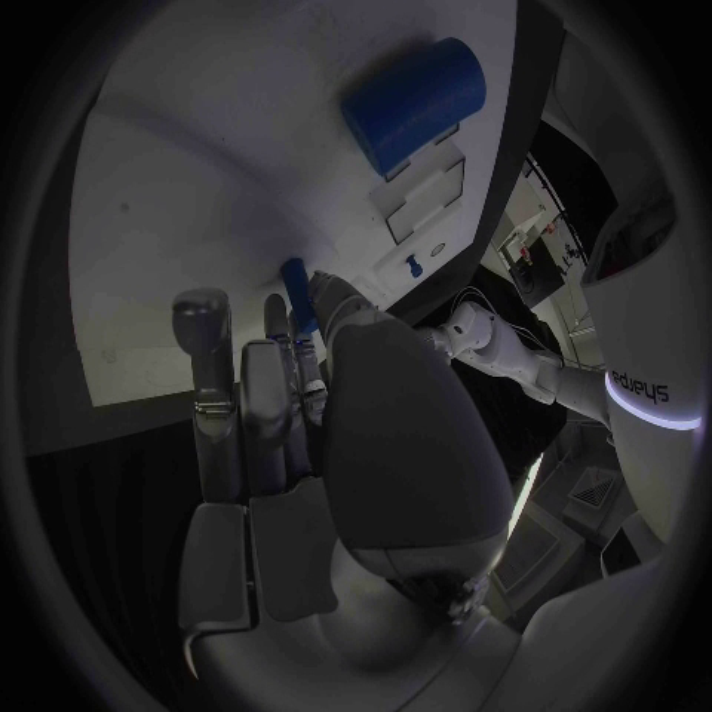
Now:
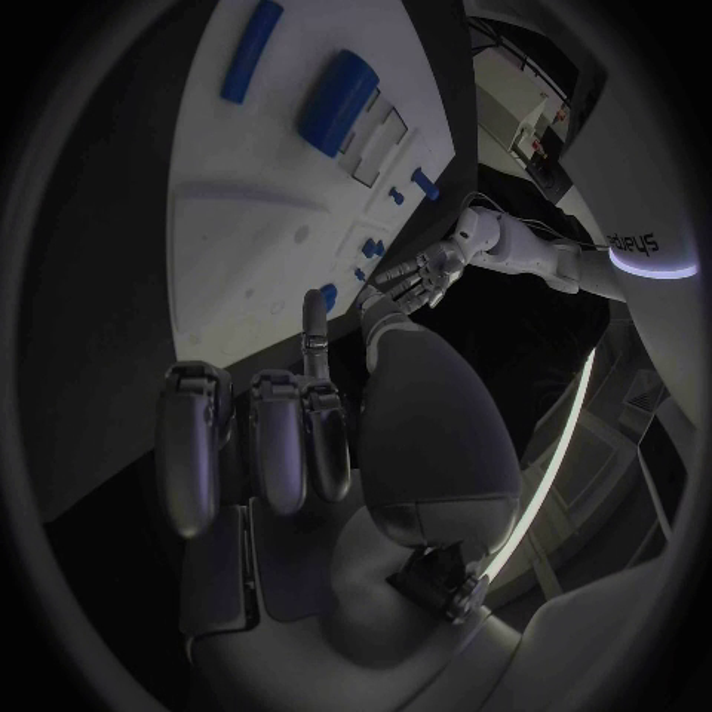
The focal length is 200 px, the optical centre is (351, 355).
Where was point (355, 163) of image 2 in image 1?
[394, 205]
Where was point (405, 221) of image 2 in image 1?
[403, 295]
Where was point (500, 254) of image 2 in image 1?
[487, 355]
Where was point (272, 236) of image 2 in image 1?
[248, 255]
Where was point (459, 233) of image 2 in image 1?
[453, 326]
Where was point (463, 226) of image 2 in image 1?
[459, 320]
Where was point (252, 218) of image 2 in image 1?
[223, 210]
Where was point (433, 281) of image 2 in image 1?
hidden
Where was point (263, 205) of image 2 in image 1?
[248, 195]
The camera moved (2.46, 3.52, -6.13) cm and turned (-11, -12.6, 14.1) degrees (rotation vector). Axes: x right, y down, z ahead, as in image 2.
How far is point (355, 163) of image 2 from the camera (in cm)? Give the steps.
In image 1: (394, 205)
Lens distortion: too large to triangulate
Depth: about 15.1 cm
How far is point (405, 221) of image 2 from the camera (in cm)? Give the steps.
In image 1: (403, 295)
Lens distortion: too large to triangulate
Depth: about 34.9 cm
